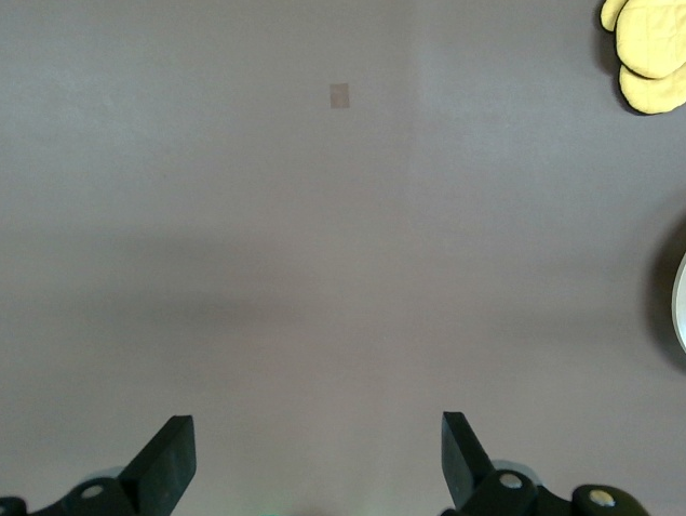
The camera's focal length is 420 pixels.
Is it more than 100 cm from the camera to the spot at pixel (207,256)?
No
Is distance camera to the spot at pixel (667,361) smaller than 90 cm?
Yes
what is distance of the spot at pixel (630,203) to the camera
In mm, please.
553 mm
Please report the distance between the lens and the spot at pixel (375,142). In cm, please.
54.0 cm
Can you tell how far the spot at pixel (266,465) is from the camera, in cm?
63.7 cm
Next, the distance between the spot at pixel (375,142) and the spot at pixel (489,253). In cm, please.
21.5 cm
